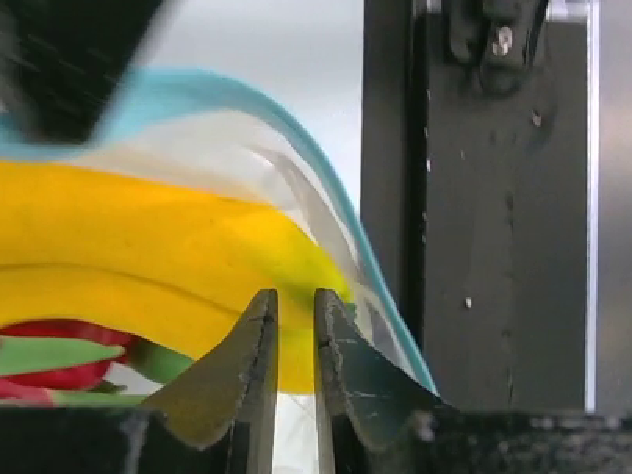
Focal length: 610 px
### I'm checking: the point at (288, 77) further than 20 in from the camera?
nope

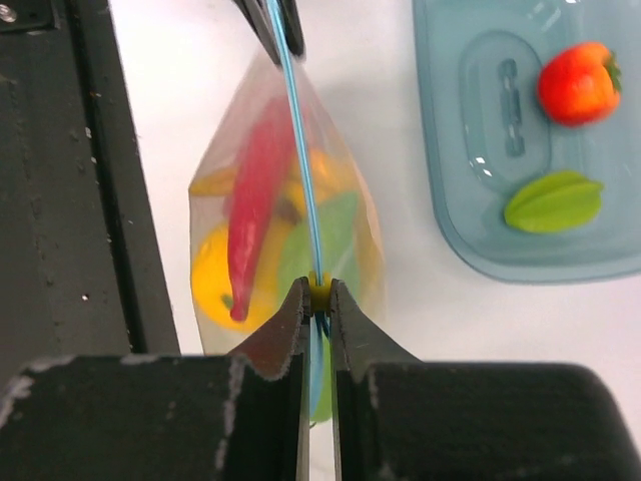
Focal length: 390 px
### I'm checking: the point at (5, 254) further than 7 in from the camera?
yep

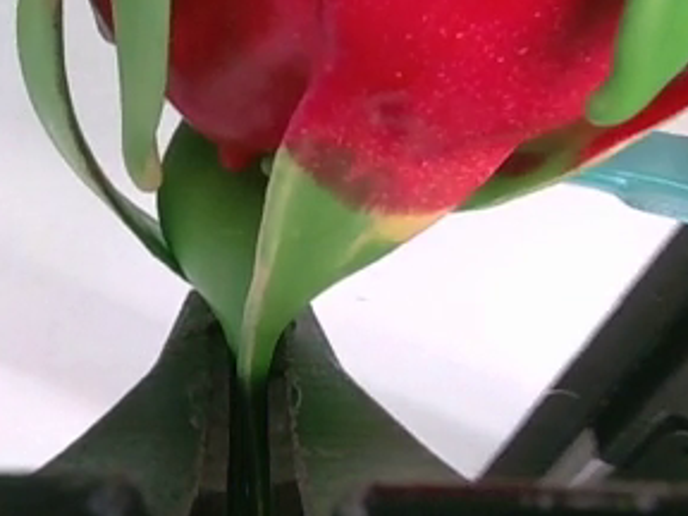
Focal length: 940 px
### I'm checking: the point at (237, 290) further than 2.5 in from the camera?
yep

